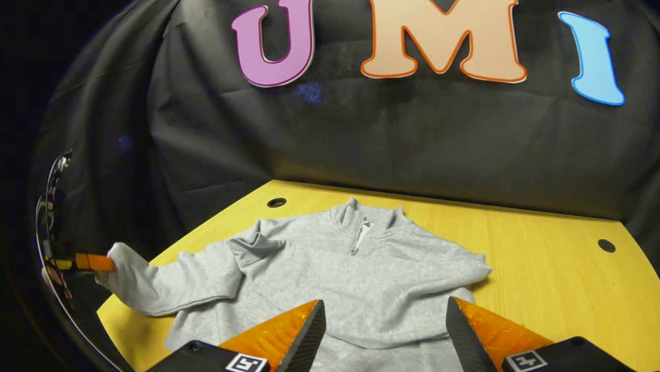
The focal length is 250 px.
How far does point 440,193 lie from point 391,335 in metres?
0.43

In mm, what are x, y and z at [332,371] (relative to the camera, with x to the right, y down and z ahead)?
(-14, 241, 199)

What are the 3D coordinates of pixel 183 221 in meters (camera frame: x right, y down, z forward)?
(-0.622, 0.144, 0.845)

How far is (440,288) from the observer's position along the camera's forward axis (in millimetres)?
270

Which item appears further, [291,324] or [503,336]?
[291,324]

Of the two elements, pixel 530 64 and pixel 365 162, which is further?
pixel 365 162

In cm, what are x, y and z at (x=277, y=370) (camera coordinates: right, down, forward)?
(-2.7, 8.0, 6.6)

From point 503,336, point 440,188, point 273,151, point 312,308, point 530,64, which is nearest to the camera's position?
point 503,336

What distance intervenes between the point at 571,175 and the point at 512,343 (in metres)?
0.58

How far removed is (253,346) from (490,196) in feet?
1.95

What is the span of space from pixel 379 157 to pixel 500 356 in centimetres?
55.8

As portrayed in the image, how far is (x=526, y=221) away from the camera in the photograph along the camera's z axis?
1.368 feet

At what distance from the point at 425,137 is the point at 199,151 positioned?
0.72m

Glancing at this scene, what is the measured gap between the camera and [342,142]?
0.61m

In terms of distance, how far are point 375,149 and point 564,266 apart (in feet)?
1.73

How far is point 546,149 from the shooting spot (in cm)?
36.5

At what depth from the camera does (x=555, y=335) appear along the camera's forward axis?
14.7 cm

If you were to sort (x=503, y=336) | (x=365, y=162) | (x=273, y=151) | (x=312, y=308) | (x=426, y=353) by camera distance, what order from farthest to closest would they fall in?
(x=273, y=151) → (x=365, y=162) → (x=426, y=353) → (x=312, y=308) → (x=503, y=336)

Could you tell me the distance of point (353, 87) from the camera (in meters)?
0.52

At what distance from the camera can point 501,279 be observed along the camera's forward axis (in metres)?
0.29

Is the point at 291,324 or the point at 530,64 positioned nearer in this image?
the point at 291,324

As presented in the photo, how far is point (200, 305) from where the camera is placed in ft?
1.08

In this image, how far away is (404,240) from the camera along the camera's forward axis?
0.42m
